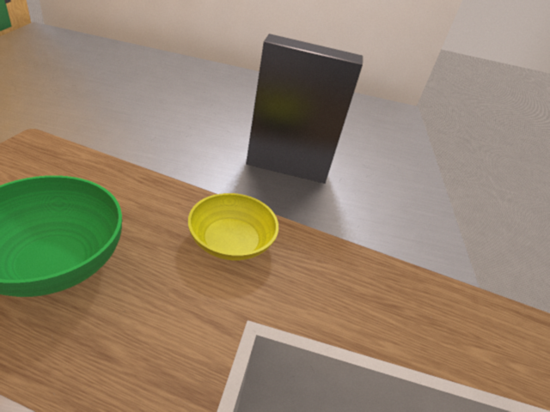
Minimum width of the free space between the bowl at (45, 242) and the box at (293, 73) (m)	0.190
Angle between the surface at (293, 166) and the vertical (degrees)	0
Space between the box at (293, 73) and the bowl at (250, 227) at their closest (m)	0.097
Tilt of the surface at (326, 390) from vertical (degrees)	0
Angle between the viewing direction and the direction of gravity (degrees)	50
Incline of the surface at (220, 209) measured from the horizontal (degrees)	49
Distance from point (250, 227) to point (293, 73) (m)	0.174
